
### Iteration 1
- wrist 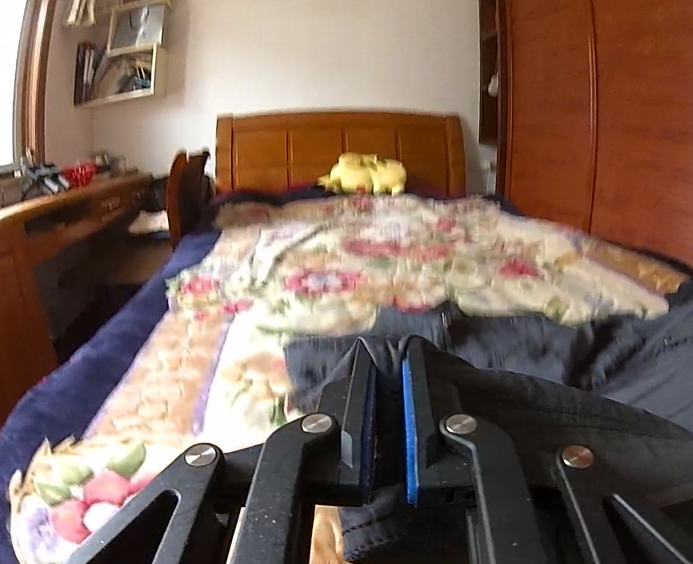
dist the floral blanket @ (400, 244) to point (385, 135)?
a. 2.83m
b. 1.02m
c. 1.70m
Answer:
b
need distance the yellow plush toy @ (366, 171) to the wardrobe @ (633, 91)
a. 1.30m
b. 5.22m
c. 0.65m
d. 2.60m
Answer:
a
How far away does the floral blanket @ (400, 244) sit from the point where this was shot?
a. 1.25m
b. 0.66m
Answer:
a

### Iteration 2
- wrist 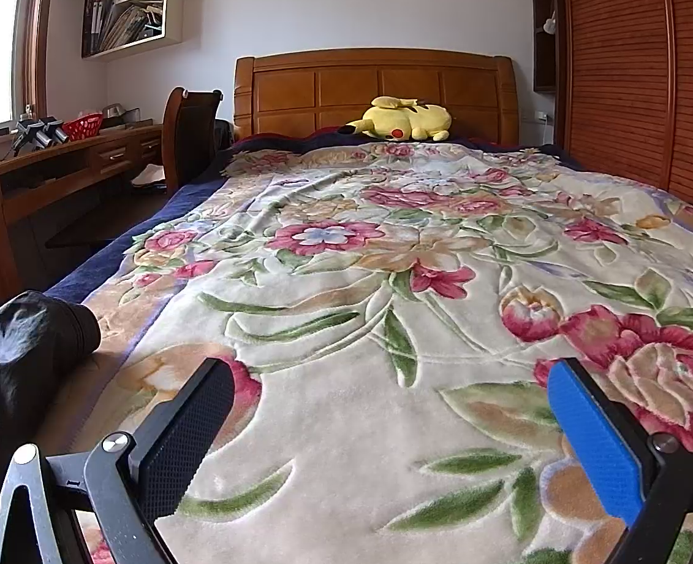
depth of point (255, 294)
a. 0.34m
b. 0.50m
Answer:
b
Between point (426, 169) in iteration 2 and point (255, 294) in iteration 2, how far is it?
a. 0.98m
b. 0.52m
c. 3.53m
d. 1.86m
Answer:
a
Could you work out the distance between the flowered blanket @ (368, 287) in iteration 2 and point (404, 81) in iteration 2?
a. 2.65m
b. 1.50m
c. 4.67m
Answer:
b
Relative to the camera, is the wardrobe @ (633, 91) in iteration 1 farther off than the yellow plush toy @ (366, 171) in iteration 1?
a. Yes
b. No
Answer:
b
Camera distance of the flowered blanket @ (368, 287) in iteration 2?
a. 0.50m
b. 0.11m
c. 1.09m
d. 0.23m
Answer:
a
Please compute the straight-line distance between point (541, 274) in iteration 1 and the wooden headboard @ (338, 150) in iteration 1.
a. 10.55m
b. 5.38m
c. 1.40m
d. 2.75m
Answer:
c
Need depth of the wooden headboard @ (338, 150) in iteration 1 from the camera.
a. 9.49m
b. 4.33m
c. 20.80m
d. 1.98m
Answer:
d
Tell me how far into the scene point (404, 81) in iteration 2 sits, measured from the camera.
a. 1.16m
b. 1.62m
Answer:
b
